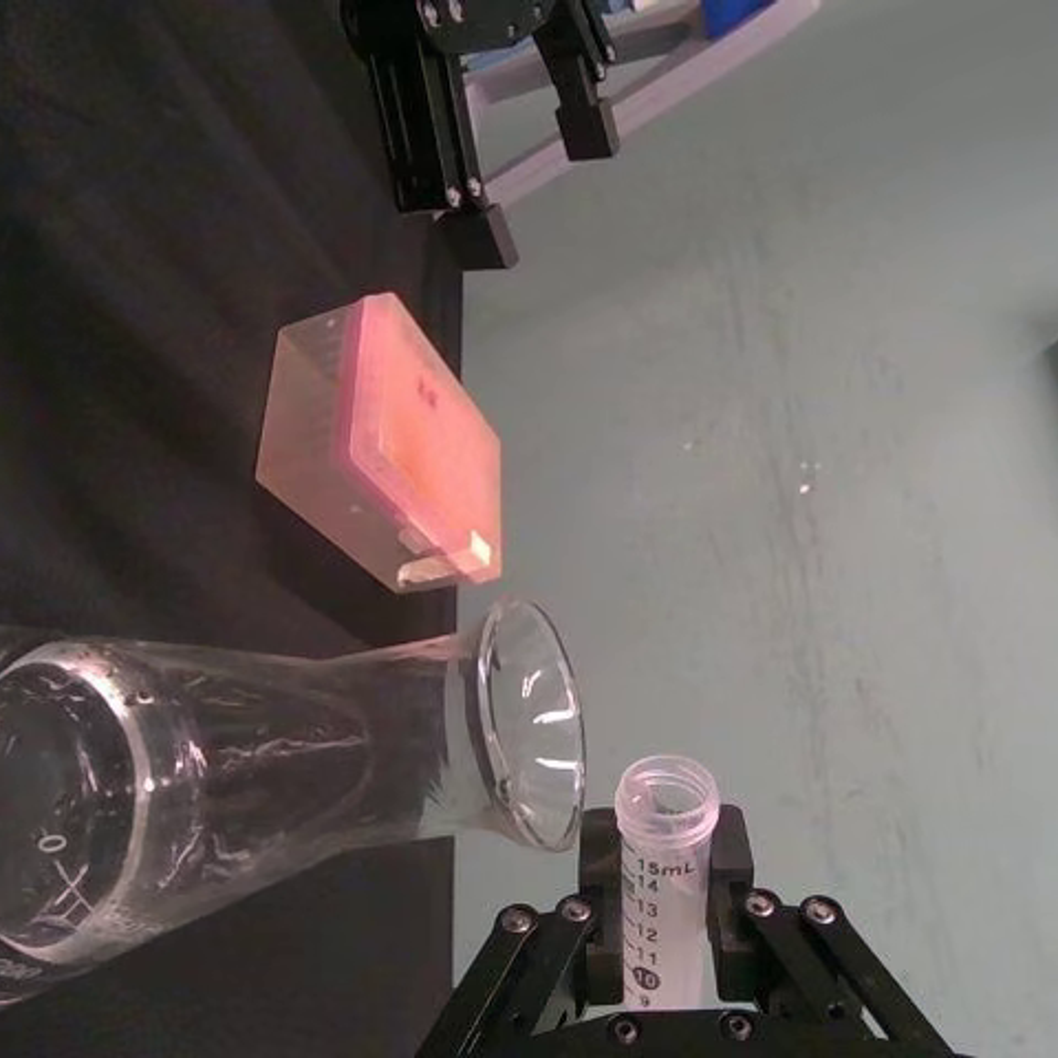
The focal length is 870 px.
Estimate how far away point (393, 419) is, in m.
0.345
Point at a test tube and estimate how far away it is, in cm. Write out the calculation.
Pixel: (666, 794)
Edges: (622, 882), (706, 882)
Apparent size = 706 − 622 = 84 px
Real size ≈ 1.4 cm
Distance from the camera = focal length × real size ÷ apparent size = 870 × 1.4 ÷ 84 = 14.5 cm
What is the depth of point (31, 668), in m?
0.160
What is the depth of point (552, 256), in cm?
108.9
